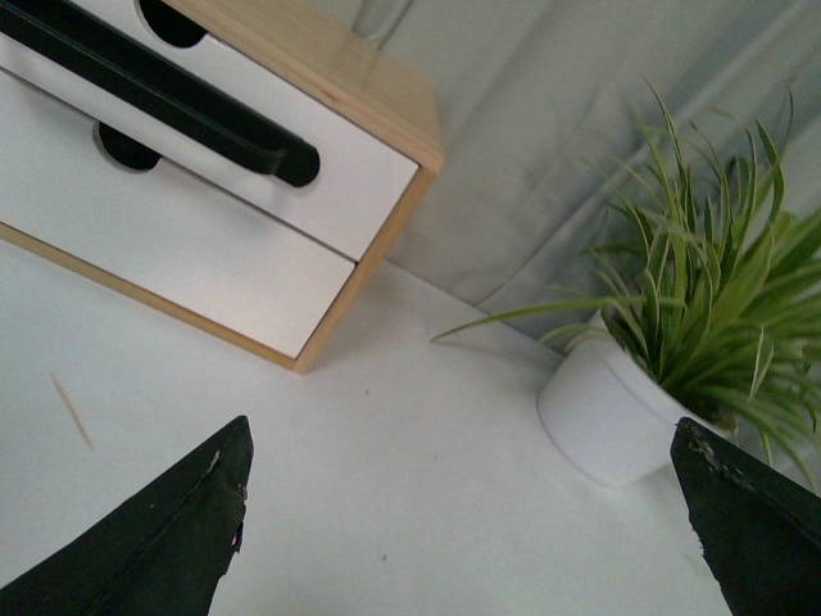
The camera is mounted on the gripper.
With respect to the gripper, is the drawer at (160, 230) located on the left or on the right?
left

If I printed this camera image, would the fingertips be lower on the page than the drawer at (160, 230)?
yes

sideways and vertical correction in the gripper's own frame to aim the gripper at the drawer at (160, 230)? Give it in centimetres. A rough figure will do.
left by 18, down by 5

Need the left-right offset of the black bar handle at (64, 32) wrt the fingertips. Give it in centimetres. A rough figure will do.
left by 18

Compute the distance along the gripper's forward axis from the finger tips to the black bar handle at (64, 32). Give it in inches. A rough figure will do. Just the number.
8

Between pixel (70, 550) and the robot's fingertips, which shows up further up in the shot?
the robot's fingertips

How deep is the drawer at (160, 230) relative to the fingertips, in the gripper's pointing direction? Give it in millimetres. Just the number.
245

